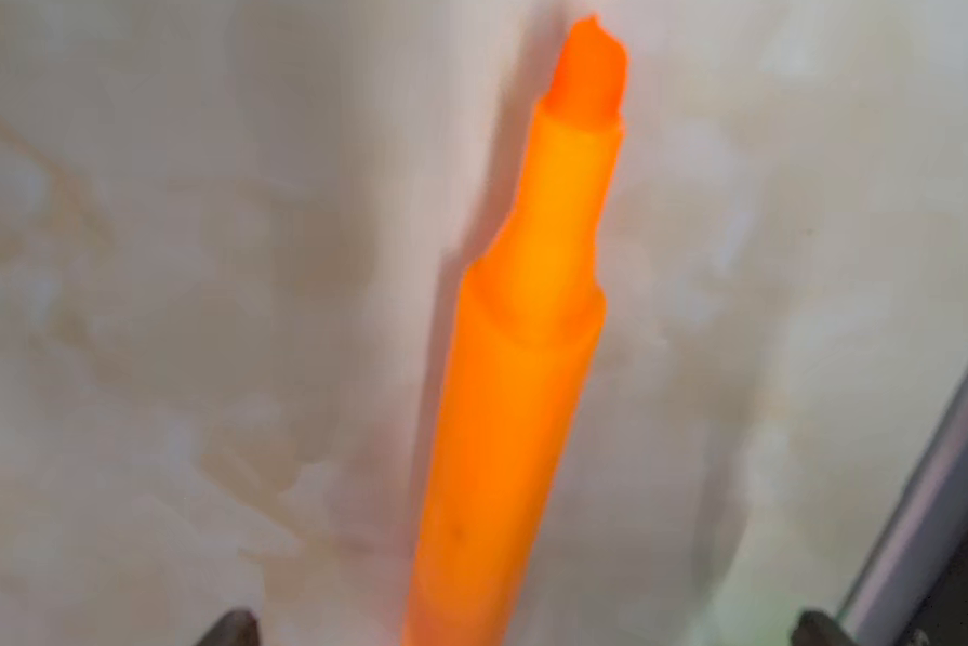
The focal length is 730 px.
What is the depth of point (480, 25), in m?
0.064
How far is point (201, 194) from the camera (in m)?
0.074
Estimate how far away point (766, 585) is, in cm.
11.6
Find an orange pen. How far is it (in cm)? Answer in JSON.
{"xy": [529, 307], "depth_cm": 6.8}
